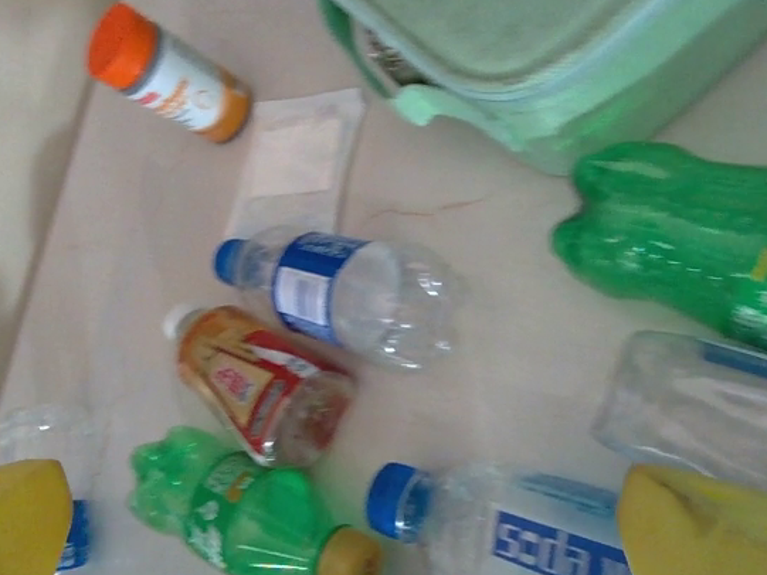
Query: If this photo were cut into a left photo and a right photo, which one, left or right, would the blue-capped soda bottle at column 523, row 545 mostly be missing from?
(a) right
(b) left
Result: b
Query: Which would a vertical shutter slit moving right-to-left across the frame expose last, the blue-labelled bottle at column 345, row 291 or the mint-green pouch?
(a) the mint-green pouch
(b) the blue-labelled bottle
Result: b
Query: Sorting the image centre and the mint-green pouch by x descending, which comes first, the object or the centre?
(a) the object
(b) the centre
Result: a
Query: Always grabbing the rightmost remaining item in view, which of the blue-capped soda bottle at column 523, row 545 or the green bottle at column 233, row 517 gets picked second?
(a) the green bottle
(b) the blue-capped soda bottle
Result: a
Query: Seen from the camera, does reaching the orange-capped pill bottle at column 162, row 71 from its left put the hand between the blue-labelled bottle at column 345, row 291 and the orange-capped pill bottle at column 162, row 71?
(a) yes
(b) no
Result: b
Query: To close the horizontal gap between the green bottle at column 233, row 517 and the gripper by moving only the green bottle at column 233, row 517, should it be shifted right or left?
(a) left
(b) right
Result: b
